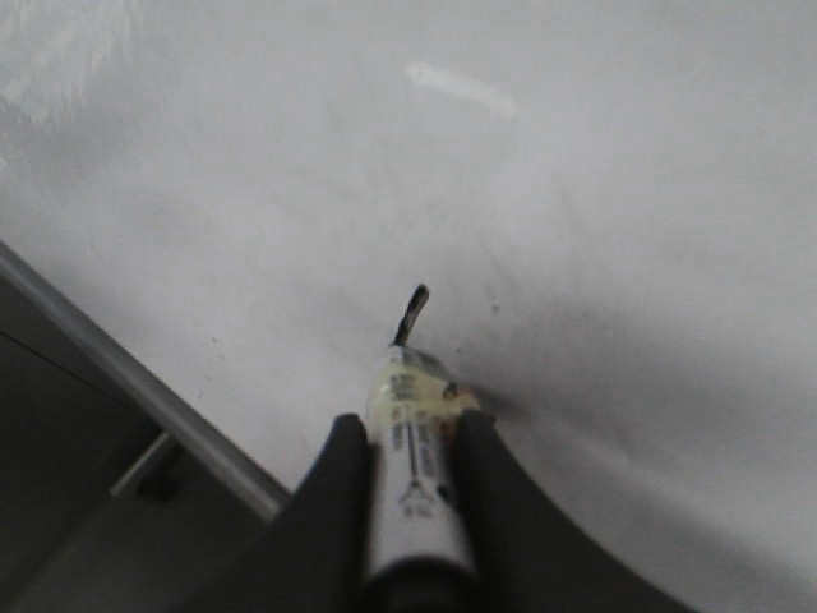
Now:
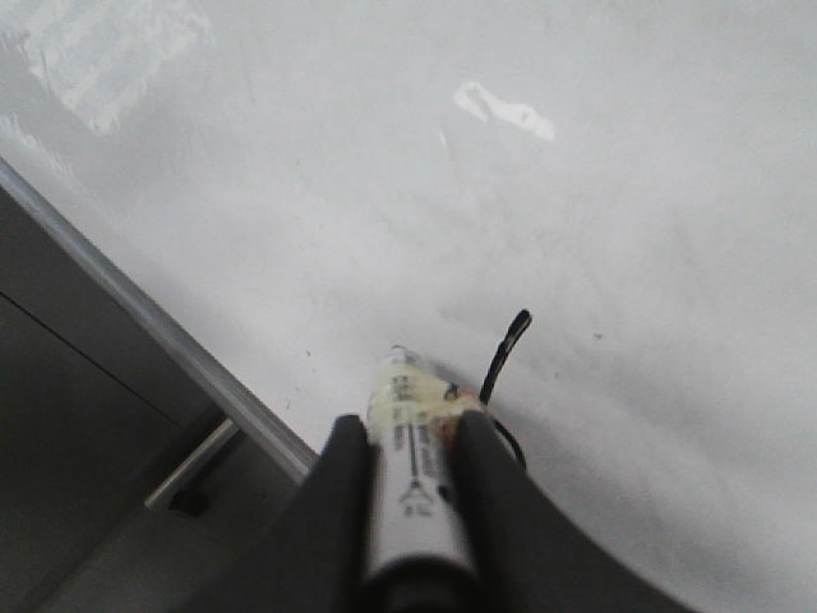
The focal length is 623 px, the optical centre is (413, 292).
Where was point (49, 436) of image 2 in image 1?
[1, 432]
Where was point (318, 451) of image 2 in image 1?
[234, 442]
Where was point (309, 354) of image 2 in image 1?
[215, 342]
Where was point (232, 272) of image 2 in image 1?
[132, 258]
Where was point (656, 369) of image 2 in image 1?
[553, 341]
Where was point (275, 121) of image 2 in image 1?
[155, 91]
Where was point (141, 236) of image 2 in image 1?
[38, 224]
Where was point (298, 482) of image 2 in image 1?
[216, 475]
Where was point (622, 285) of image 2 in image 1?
[514, 253]
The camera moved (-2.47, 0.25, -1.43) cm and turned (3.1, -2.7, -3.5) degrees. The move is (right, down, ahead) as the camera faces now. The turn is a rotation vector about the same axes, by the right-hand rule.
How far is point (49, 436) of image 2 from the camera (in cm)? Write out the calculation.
Match in image 1: (1, 432)
Lens distortion: small
Corrected for the turn = (1, 432) rotated by (-3.1, 2.7, 3.5) degrees = (29, 439)
Parallax in x = 29 - 49 = -20 px
Pixels from centre = 29 - 413 = -384 px
Depth = (focal length * move right - pixels from centre * move ahead) / parallax = (623 * (-2.47) - (-384) * (-1.43)) / (-20) = (-1538.81 - 549.12) / (-20) = -2087.93 / (-20) = 104.4 cm
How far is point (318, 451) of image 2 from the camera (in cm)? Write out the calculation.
Match in image 1: (234, 442)
Lens distortion: small
Corrected for the turn = (234, 442) rotated by (-3.1, 2.7, 3.5) degrees = (253, 466)
Parallax in x = 253 - 318 = -65 px
Pixels from centre = 253 - 413 = -160 px
Depth = (focal length * move right - pixels from centre * move ahead) / parallax = (623 * (-2.47) - (-160) * (-1.43)) / (-65) = (-1538.81 - 228.8) / (-65) = -1767.61 / (-65) = 27.2 cm
